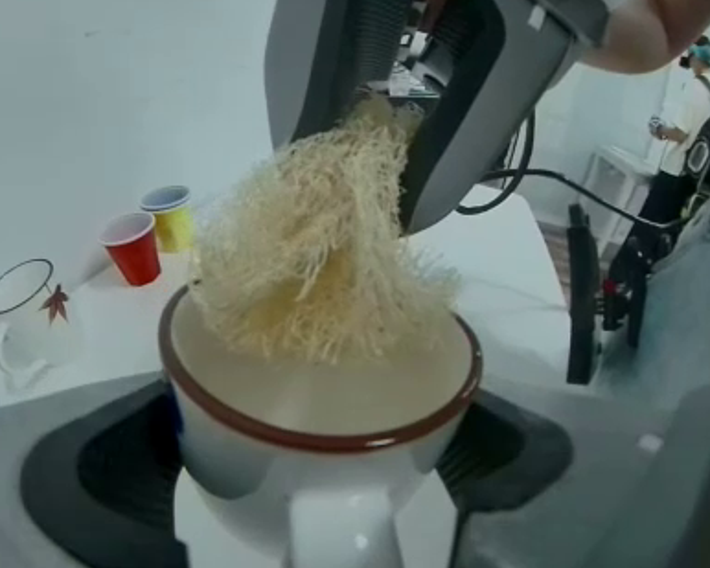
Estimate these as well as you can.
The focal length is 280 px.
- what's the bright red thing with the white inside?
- a plastic cup
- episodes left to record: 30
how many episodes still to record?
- 30 episodes
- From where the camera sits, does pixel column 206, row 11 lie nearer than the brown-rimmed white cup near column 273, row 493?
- nope
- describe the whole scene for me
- A grey and black gripper holds a tangled, straw-coloured fibrous bundle over a white mug with a brown rim, which sits between another pair of dark jaws. Behind it on a white table are a red cup, a yellow cup and a clear glass vessel with a leaf design. A person and some dark equipment are partly visible at the right.
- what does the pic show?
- A gripper is holding a pale fibrous bundle at the mouth of a white mug, with more cups on the white table behind.
